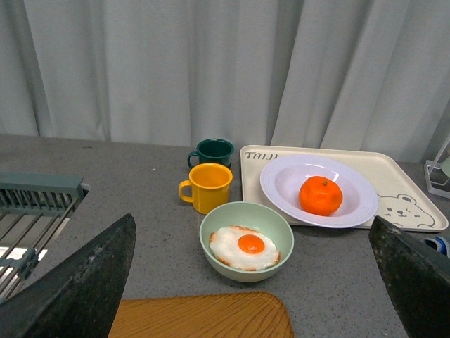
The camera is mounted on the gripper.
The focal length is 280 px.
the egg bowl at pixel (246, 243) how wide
About 5.2in.
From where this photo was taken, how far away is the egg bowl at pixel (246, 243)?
I'd say 16.8in.
